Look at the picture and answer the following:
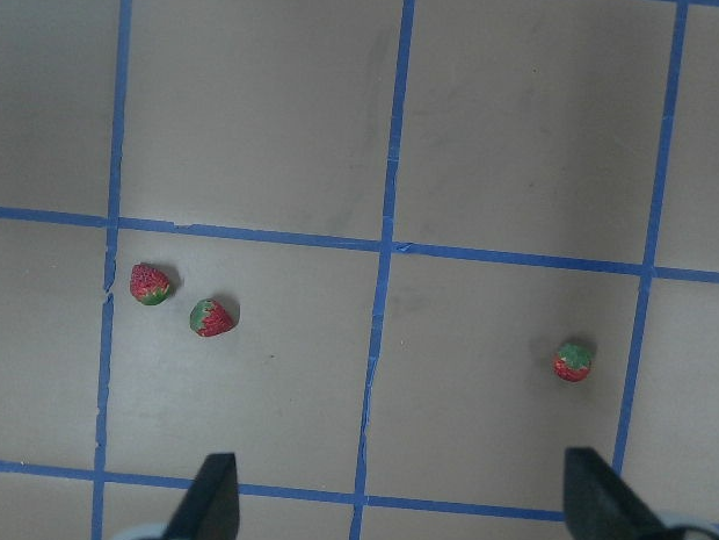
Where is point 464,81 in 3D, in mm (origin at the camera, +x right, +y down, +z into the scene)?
(92, -164, 471)

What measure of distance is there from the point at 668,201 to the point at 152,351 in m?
0.486

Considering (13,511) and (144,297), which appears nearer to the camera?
(144,297)

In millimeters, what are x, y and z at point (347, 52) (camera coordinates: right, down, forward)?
(-11, -189, 467)

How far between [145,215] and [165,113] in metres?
0.092

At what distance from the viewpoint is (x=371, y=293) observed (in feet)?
1.604

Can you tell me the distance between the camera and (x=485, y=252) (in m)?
0.487

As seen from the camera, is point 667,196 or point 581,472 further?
point 667,196

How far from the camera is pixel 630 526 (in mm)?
110

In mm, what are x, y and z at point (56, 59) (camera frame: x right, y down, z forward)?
(-264, -183, 464)

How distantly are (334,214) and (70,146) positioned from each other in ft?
0.789

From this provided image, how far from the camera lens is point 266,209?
0.480 metres

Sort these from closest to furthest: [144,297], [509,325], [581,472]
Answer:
1. [581,472]
2. [144,297]
3. [509,325]

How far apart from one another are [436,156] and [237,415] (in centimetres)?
29.8

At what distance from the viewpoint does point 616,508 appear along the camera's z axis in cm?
11.6

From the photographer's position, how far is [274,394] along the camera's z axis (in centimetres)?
49.7

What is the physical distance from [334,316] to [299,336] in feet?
0.121

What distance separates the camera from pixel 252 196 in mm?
479

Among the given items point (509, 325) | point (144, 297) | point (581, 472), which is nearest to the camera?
point (581, 472)

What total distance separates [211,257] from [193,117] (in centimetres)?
12.3

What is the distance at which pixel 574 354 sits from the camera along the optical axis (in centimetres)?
47.7

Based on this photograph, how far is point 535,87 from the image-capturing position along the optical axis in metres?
0.472
